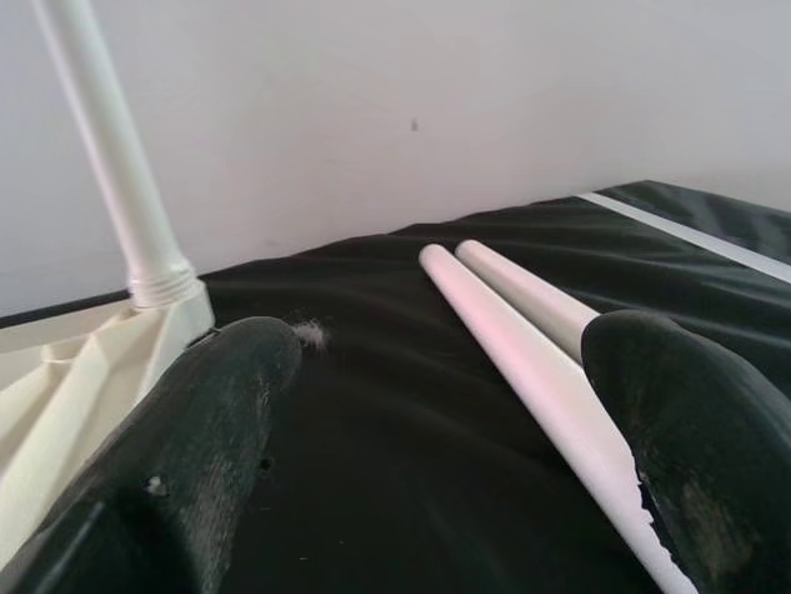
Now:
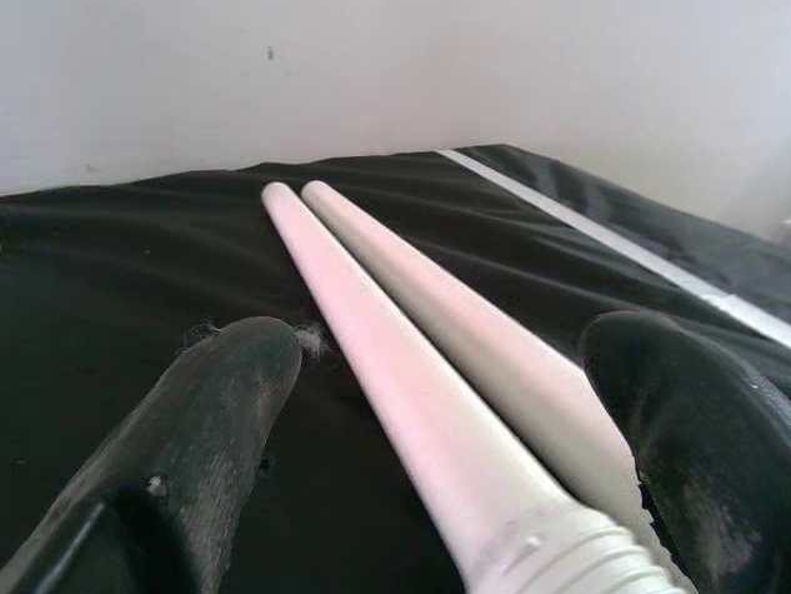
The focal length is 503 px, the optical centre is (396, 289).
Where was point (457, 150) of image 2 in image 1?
[599, 193]
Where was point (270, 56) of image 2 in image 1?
[414, 128]
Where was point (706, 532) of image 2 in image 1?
on the gripper
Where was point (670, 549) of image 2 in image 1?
on the gripper
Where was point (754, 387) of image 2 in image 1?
on the gripper
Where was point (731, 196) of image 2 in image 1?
out of view
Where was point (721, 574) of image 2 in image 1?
on the gripper
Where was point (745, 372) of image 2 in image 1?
on the gripper
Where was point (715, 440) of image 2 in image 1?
on the gripper
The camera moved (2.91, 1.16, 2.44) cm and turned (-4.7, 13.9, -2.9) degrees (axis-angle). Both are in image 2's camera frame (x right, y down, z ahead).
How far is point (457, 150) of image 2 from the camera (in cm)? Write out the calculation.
In image 1: (599, 193)
Lens distortion: small
Corrected for the turn = (599, 193) rotated by (4.7, -13.9, 2.9) degrees = (475, 164)
Parallax in x = 475 − 457 = 18 px
Pixels from centre = 475 − 396 = 79 px
Depth = (focal length × move right − pixels from centre × move ahead) ÷ parallax = (503 × 2.91 − 79 × 2.44) ÷ 18 = (1463.73 − 192.76) ÷ 18 = 1270.97 ÷ 18 = 70.6 cm
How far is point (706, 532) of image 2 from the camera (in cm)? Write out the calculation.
In image 1: it moves with the camera, so can't triangulate
Estimated depth ≈ 6.7 cm
